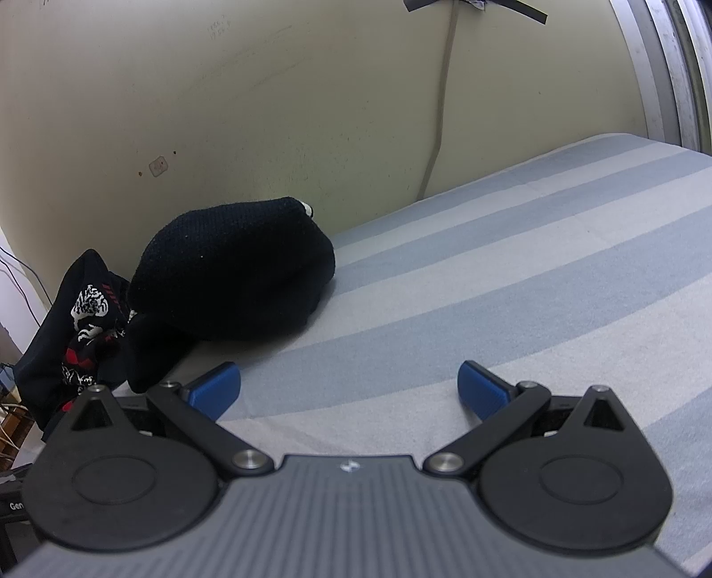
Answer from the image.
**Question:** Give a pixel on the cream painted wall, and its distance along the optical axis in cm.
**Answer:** (311, 110), 43 centimetres

